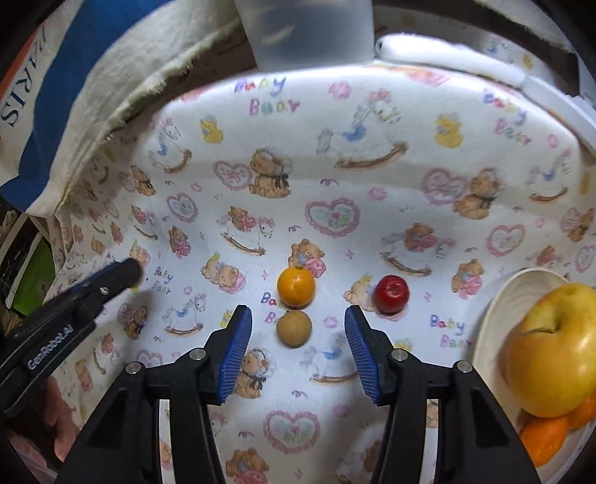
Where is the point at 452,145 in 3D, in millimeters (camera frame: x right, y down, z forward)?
(80, -54, 89)

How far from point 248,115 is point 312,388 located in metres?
0.17

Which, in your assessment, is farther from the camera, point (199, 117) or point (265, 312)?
point (265, 312)

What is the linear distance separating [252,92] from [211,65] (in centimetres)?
7.4

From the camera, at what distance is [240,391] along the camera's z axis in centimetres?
13.5

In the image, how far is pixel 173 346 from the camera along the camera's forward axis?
0.16m

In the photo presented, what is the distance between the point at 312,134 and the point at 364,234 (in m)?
0.08

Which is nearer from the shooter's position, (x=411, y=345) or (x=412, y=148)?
(x=412, y=148)

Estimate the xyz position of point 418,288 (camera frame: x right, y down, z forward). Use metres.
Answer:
(0.092, 0.029, 0.156)

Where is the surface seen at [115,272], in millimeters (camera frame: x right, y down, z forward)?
(-123, 15, 117)

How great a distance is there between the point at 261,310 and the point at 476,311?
174 mm

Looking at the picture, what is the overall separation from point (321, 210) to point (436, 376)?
11.7cm

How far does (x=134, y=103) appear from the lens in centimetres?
9.7

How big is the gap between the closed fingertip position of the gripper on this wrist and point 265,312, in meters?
0.05

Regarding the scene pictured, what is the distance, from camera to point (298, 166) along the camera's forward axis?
0.13 m

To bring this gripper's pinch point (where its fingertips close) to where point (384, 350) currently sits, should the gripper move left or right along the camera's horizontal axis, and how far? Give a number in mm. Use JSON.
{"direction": "right", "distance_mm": 30}

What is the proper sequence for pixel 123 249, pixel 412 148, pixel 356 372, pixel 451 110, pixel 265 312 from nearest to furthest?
pixel 451 110 → pixel 412 148 → pixel 356 372 → pixel 265 312 → pixel 123 249

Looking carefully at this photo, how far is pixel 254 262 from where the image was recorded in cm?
19.3

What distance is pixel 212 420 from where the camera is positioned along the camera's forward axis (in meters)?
0.12

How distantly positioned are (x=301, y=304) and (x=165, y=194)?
0.503 ft

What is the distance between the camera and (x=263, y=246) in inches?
7.33

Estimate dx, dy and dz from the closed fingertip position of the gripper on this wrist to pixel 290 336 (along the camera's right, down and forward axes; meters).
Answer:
(-0.006, 0.018, 0.011)

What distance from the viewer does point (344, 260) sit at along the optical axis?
6.67 inches

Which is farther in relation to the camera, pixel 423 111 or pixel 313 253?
pixel 313 253

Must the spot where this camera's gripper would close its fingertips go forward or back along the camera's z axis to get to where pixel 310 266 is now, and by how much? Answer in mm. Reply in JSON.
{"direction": "forward", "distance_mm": 49}

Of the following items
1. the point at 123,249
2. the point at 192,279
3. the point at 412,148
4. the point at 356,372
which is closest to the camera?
the point at 412,148

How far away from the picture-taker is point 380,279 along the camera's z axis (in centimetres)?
16.5
